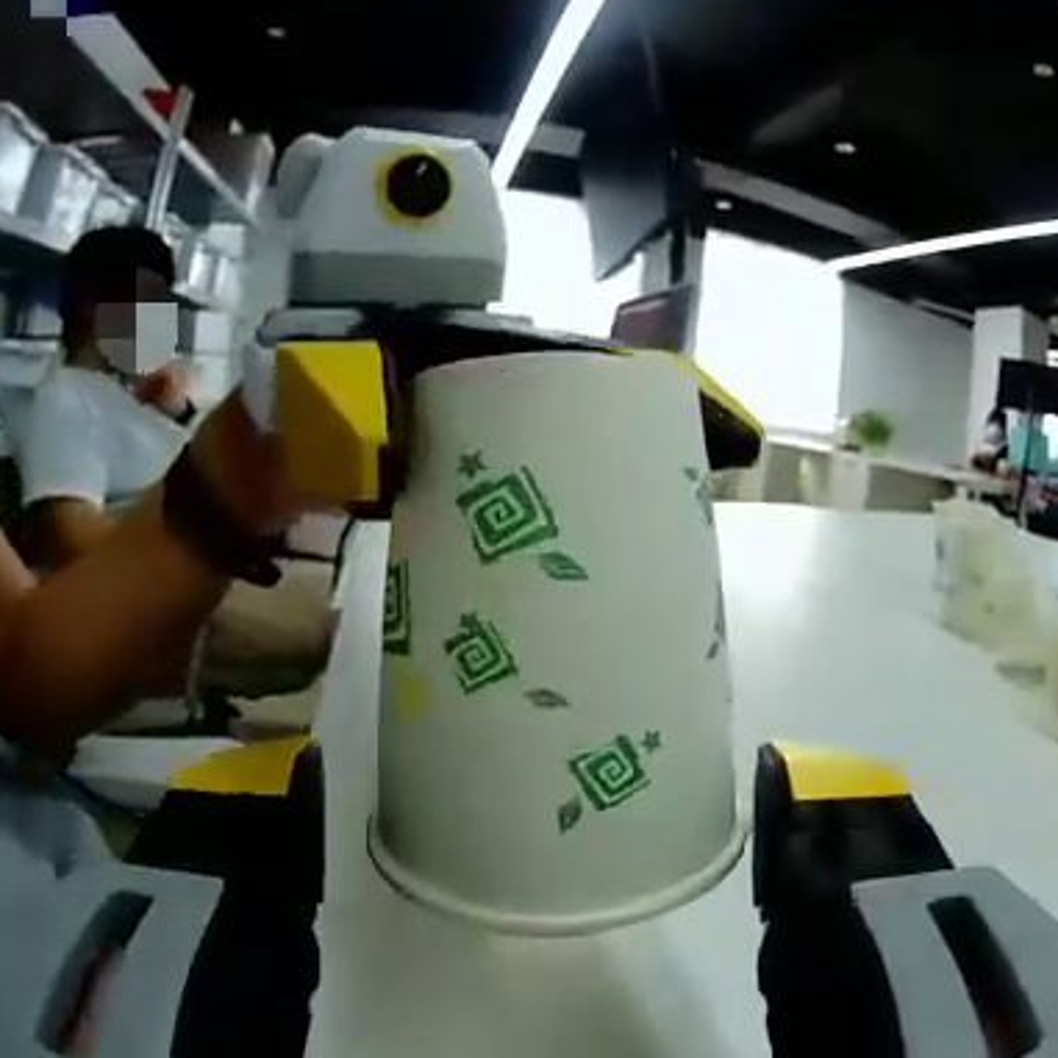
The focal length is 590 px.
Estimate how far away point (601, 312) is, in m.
4.826
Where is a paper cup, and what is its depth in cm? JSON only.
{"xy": [559, 795], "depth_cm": 7.1}
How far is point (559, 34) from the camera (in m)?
2.118
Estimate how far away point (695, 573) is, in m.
0.081
